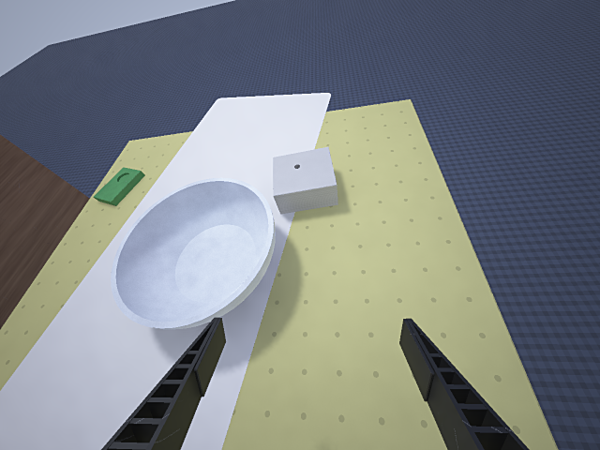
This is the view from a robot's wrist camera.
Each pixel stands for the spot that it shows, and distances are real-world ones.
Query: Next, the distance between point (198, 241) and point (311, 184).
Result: About 15.0cm.
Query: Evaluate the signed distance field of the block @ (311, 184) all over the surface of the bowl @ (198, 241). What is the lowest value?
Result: About 1.4cm.
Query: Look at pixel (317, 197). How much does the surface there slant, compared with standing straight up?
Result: About 0°.
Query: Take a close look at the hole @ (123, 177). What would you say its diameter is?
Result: About 2.0cm.
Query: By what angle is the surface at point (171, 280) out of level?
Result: About 37°.
